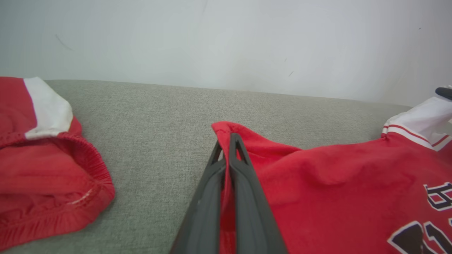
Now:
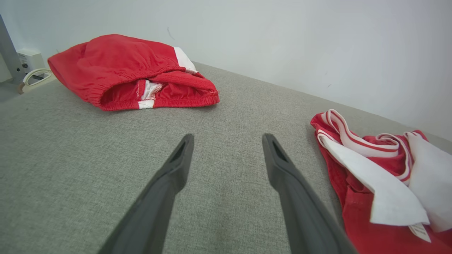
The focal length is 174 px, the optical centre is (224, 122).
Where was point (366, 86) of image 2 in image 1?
[327, 69]
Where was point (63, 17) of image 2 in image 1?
out of view
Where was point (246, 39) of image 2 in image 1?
[176, 34]
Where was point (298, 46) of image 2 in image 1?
[245, 34]
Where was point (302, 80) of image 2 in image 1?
[258, 75]
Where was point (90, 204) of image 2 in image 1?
out of view
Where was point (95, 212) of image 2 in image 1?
out of view
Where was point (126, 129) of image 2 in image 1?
out of view
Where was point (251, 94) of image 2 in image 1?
[191, 134]
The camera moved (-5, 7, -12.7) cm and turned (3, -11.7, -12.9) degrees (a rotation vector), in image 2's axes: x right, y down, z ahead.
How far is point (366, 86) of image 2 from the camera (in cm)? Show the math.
Same point in image 1: (327, 69)
Lens distortion: too large to triangulate
Estimated depth ≈ 55.7 cm
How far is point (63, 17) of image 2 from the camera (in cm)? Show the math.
Same point in image 1: out of view, so can't triangulate
Estimated depth ≈ 55.4 cm
